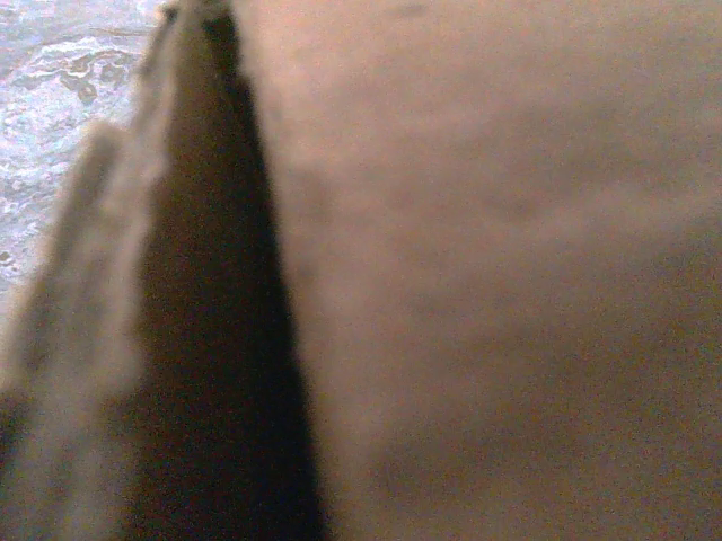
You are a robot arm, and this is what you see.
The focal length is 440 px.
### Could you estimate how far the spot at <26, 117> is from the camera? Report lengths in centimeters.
25.4 cm

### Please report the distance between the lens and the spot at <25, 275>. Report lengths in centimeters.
20.1 cm

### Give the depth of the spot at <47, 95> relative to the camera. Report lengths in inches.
10.3 in

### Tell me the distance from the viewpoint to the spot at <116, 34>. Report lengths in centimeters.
28.9 cm

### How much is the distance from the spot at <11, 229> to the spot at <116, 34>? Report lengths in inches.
6.1 in

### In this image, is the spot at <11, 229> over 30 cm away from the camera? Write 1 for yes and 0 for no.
0

